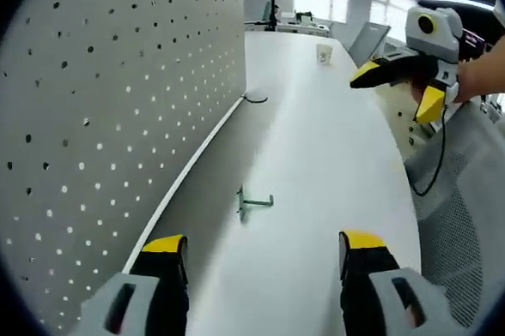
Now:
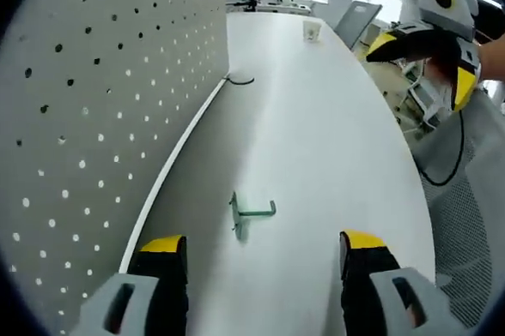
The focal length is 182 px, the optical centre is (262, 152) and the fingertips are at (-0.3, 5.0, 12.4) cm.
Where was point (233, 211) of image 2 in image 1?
[240, 199]
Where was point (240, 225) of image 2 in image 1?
[243, 210]
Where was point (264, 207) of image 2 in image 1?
[264, 199]
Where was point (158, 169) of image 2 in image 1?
[172, 178]
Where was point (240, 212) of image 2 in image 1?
[244, 200]
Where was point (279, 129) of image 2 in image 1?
[285, 141]
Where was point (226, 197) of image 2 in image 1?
[234, 190]
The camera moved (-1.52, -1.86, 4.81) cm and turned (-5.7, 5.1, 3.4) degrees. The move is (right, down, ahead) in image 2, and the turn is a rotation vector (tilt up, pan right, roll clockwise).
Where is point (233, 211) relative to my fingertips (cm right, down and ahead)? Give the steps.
Same point in image 1: (240, 199)
Lens distortion: small
Corrected for the turn = (240, 199) rotated by (5.7, -5.1, -3.4) degrees = (226, 182)
Disparity in y = 182 - 211 = -29 px
Pixels from centre = 182 - 152 = 30 px
Depth = (focal length × move down - pixels from centre × move ahead) / disparity = (182 × (-1.86) - 30 × 4.81) / (-29) = (-338.52 - 144.3) / (-29) = -482.82 / (-29) = 16.6 cm
Right of the camera ≈ -2.7 cm
Down from the camera ≈ 5.6 cm
From the fingertips = (right, down, depth) - fingertips = (-2.7, 5.6, 16.6) - (-0.3, 5.0, 12.4) = (-2.4, 0.6, 4.2) cm
Would closing now pinch that exact spot? no
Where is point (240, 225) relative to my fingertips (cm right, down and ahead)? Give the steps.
Same point in image 1: (243, 210)
Lens distortion: small
Corrected for the turn = (243, 210) rotated by (5.7, -5.1, -3.4) degrees = (230, 193)
Disparity in y = 193 - 225 = -32 px
Pixels from centre = 193 - 152 = 41 px
Depth = (focal length × move down - pixels from centre × move ahead) / disparity = (182 × (-1.86) - 41 × 4.81) / (-32) = (-338.52 - 197.21) / (-32) = -535.73 / (-32) = 16.7 cm
Right of the camera ≈ -2.2 cm
Down from the camera ≈ 7.1 cm
From the fingertips = (right, down, depth) - fingertips = (-2.2, 7.1, 16.7) - (-0.3, 5.0, 12.4) = (-1.9, 2.1, 4.3) cm
Would closing now pinch that exact spot? no
